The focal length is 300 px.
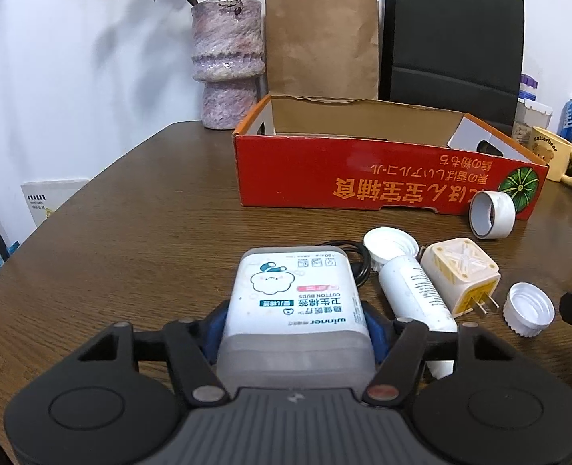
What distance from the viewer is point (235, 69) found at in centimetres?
44.2

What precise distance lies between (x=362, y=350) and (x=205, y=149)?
0.40 metres

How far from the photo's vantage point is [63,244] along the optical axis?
0.24 metres

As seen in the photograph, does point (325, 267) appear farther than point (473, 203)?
No

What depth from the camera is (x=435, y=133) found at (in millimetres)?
435

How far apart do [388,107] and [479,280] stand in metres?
0.35

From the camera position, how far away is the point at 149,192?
0.32 m

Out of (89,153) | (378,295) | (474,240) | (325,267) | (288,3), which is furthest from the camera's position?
(89,153)

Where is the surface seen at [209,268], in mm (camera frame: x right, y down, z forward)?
(-56, 26, 216)

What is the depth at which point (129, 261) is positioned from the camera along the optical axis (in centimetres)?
22.1

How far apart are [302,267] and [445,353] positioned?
0.253 feet

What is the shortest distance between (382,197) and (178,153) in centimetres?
31.1

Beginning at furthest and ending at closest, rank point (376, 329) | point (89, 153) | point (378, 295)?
point (89, 153), point (378, 295), point (376, 329)

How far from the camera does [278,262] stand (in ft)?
0.48

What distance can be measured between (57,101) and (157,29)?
39.5 cm

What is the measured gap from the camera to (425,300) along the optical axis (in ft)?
0.49

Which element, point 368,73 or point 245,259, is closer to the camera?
point 245,259

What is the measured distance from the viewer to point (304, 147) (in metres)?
0.24

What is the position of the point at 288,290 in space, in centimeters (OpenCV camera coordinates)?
(0.1, 2.6, 13.1)

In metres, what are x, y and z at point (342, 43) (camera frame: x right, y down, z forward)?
(0.097, -0.333, 0.442)

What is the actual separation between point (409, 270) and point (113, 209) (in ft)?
0.98

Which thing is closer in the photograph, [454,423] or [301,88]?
[454,423]

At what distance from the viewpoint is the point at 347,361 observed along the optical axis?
100 millimetres
